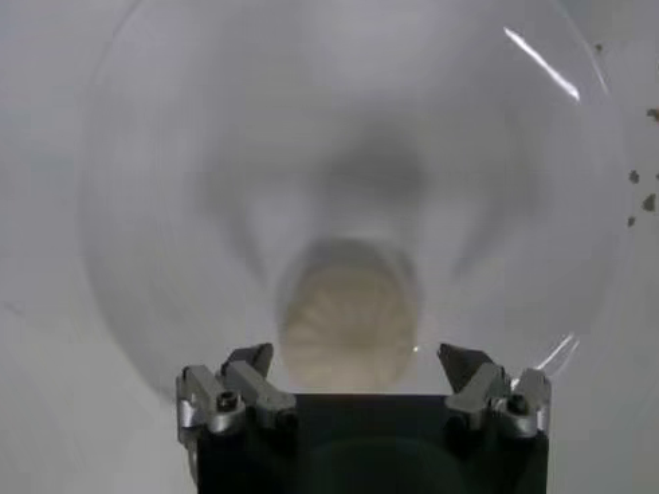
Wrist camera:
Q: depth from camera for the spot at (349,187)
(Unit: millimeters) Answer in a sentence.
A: The spot at (349,187) lies at roughly 272 mm from the camera.
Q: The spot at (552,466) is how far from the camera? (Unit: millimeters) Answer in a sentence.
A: The spot at (552,466) appears at a camera distance of 294 mm.
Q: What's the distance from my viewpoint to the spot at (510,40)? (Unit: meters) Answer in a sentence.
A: From the viewpoint of this photo, the spot at (510,40) is 0.260 m away.
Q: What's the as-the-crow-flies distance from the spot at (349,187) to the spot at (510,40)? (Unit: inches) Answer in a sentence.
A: As the crow flies, the spot at (349,187) to the spot at (510,40) is 5.1 in.
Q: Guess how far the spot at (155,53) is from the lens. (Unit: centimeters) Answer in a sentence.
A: The distance between the lens and the spot at (155,53) is 24.8 cm.
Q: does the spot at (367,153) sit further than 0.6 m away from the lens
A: No.
